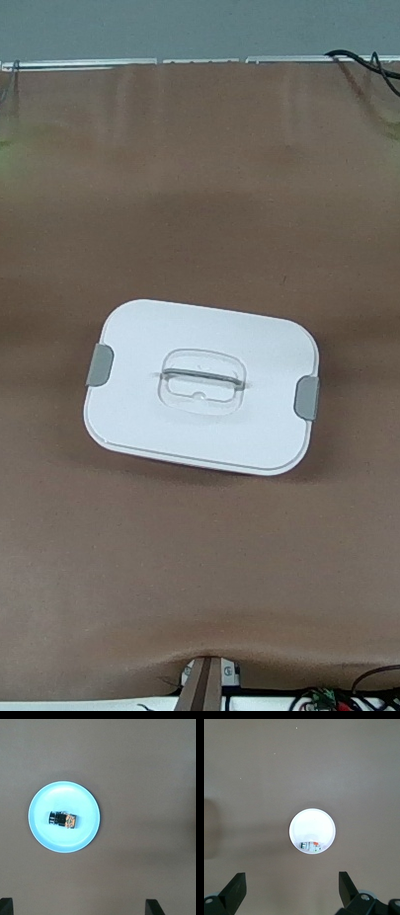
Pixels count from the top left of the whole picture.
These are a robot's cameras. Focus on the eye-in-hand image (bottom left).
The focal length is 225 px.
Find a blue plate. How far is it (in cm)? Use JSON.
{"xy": [82, 836], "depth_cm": 59.9}
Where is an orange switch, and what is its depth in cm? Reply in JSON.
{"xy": [63, 820], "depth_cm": 56.8}
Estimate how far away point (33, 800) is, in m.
0.577
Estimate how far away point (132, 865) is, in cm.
61.2
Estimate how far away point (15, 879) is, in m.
0.631
